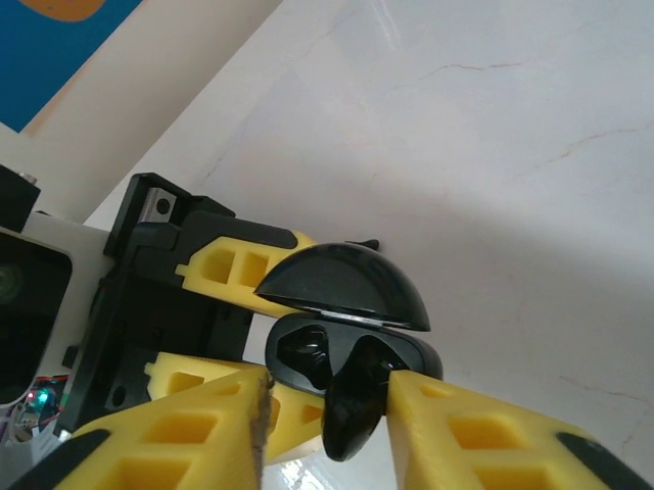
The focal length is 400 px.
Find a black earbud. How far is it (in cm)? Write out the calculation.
Location: (358, 403)
Edges: (325, 448), (389, 348)
Size in pixels = √((389 − 325)² + (448 − 348)²) = 119 px
True size ≈ 2.7 cm
Distance from the camera = focal length × true size / size in pixels = 400 × 2.7 / 119 = 9.1 cm
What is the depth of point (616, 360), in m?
0.200
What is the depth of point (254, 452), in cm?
8.0
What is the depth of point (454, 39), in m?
0.392
